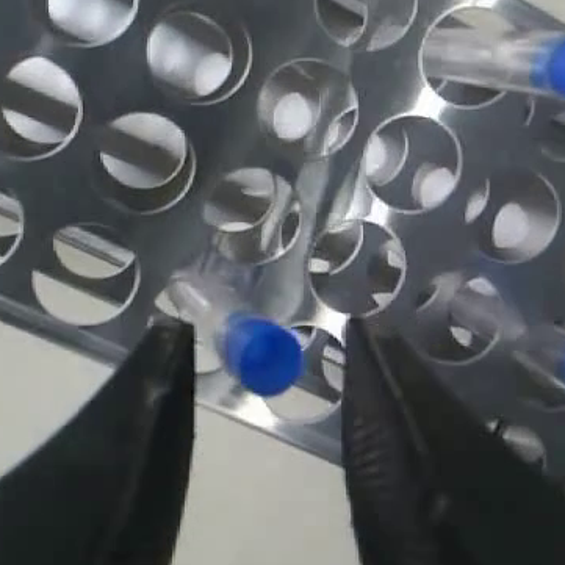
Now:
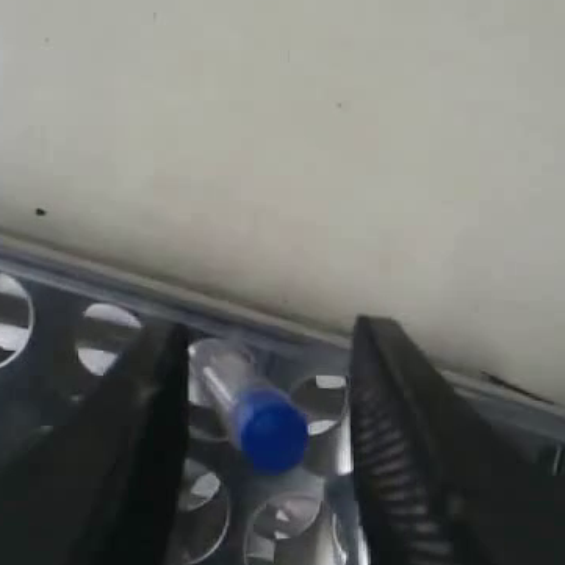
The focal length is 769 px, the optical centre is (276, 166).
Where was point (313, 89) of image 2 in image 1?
out of view
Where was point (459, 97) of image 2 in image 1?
out of view
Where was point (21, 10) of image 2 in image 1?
out of view
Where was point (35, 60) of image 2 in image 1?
out of view
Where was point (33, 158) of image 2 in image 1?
out of view
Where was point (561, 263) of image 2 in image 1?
out of view
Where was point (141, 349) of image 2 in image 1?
on the gripper
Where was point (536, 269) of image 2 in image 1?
out of view
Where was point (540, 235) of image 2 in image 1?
out of view
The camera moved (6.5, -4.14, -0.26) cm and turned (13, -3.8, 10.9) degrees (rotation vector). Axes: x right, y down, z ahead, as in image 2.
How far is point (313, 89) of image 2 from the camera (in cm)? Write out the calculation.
Same point in image 1: out of view, so can't triangulate
Estimated depth: about 26.1 cm
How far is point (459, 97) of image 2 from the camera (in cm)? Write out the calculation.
Same point in image 1: out of view, so can't triangulate
Estimated depth: about 26.5 cm
